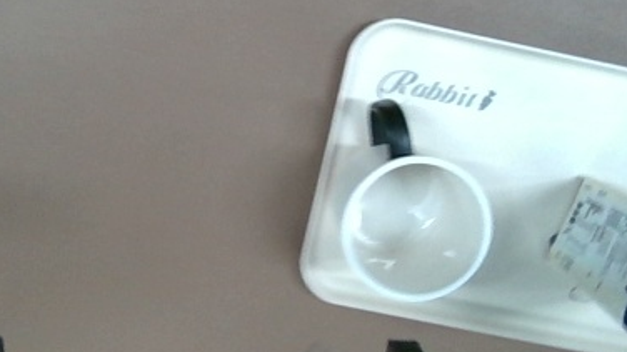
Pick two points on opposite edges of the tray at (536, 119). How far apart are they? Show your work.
True size: about 22.5 cm
Edges: (495, 334), (555, 52)
Size in pixels = sqrt((555 - 495)^2 + (334 - 52)^2) = 288 px
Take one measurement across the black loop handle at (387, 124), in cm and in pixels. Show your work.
True size: about 3.8 cm
Edges: (382, 101), (394, 156)
Size in pixels = sqrt((394 - 382)^2 + (156 - 101)^2) = 56 px
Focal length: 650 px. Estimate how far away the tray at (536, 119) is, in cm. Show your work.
Depth = focal length * true size / size in pixels = 650 * 22.5 / 288 = 50.8 cm
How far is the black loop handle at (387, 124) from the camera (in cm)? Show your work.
Depth = focal length * true size / size in pixels = 650 * 3.8 / 56 = 44.1 cm
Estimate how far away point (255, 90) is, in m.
0.487
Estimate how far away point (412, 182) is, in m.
0.492
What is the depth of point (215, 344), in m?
0.516
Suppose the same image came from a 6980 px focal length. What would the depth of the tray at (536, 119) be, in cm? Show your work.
Depth = focal length * true size / size in pixels = 6980 * 22.5 / 288 = 545.3 cm
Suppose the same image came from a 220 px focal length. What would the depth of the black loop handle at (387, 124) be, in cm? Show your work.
Depth = focal length * true size / size in pixels = 220 * 3.8 / 56 = 14.9 cm
